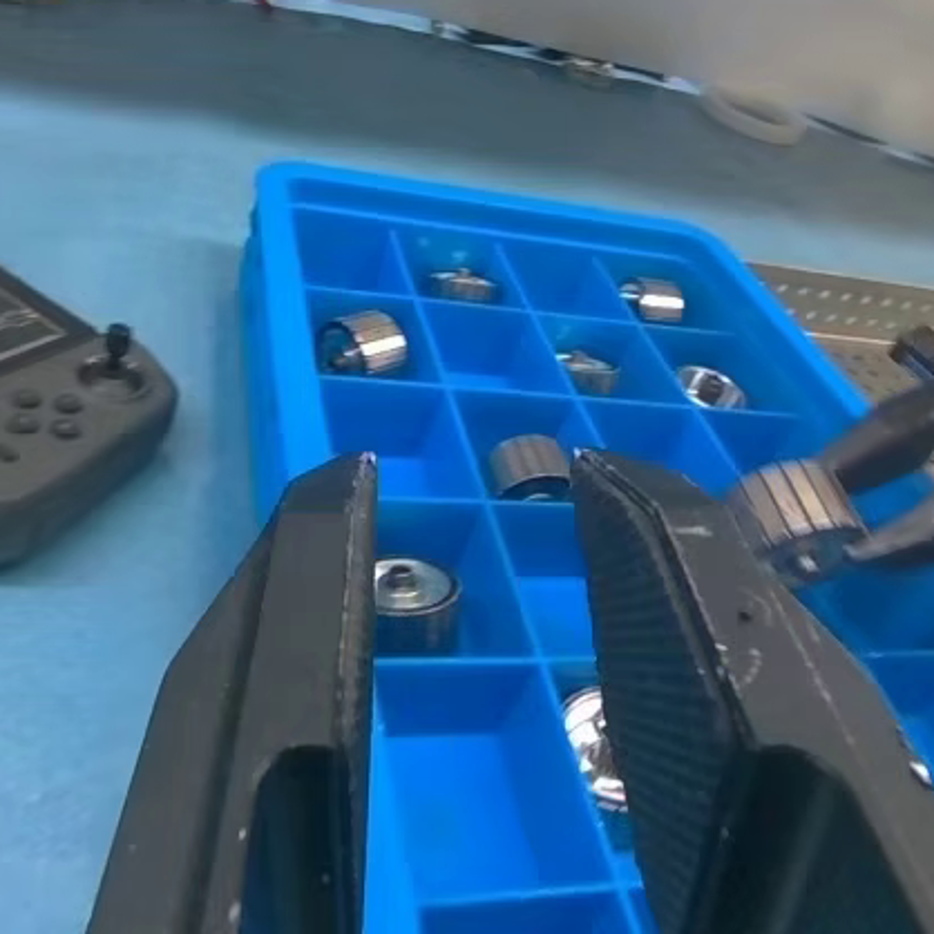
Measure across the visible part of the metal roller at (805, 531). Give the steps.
Actual span ≈ 3.1 cm
Edges: (770, 466), (826, 570)
Span in the image = sqrt((826 - 770)^2 + (570 - 466)^2) = 118 px
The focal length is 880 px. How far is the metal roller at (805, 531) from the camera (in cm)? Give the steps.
Distance from the camera = focal length * actual span / span in the image = 880 * 3.1 / 118 = 23.1 cm
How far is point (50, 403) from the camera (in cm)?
25.6
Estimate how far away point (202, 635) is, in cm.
6.8
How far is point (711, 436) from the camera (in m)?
0.321
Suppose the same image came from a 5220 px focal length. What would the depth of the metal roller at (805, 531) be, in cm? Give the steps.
Distance from the camera = focal length * actual span / span in the image = 5220 * 3.1 / 118 = 137.1 cm
